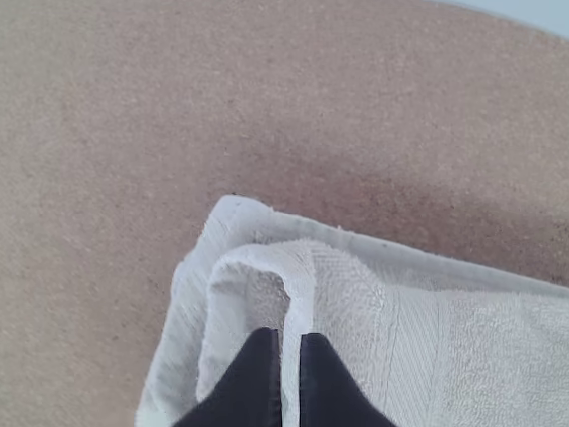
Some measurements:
the surface at (558, 407) distance to camera: 194 mm.
distance between the surface at (411, 415) and the surface at (187, 396): 83 mm.
the surface at (493, 147) distance to camera: 244 mm.
measured depth of the surface at (411, 415): 189 mm.
distance between the surface at (466, 418) and the surface at (505, 308): 47 mm.
the surface at (505, 308) distance from lens: 203 mm.
the surface at (187, 396) distance from lens: 181 mm.
real distance the surface at (493, 147) to the surface at (548, 367): 107 mm.
